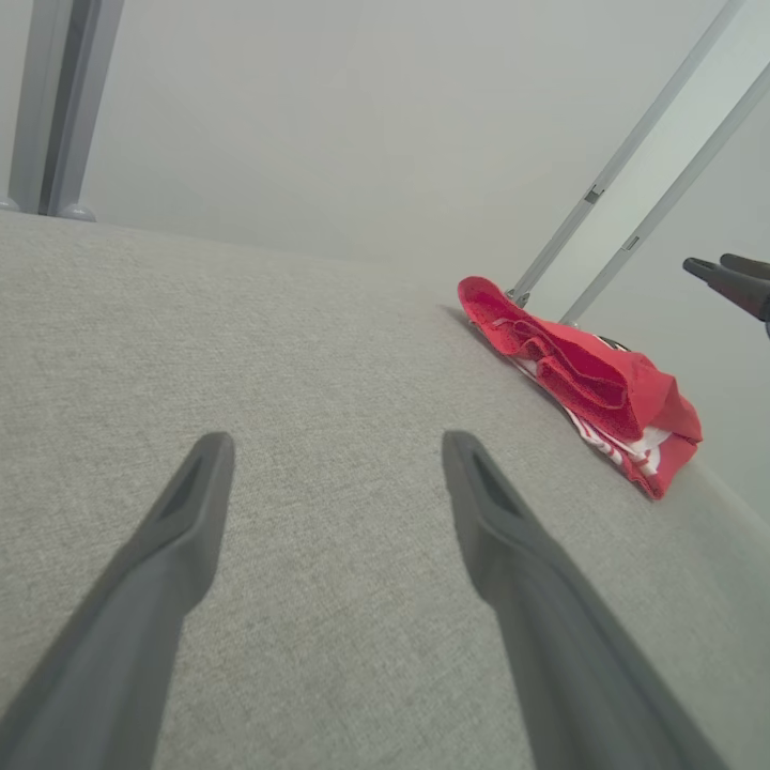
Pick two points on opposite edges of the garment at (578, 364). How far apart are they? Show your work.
True size ≈ 21.6 cm
Edges: (479, 277), (687, 460)
Size in pixels = √((687 - 479)² + (460 - 277)²) = 277 px
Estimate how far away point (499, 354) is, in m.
0.414
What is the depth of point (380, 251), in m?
0.847
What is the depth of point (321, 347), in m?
0.286
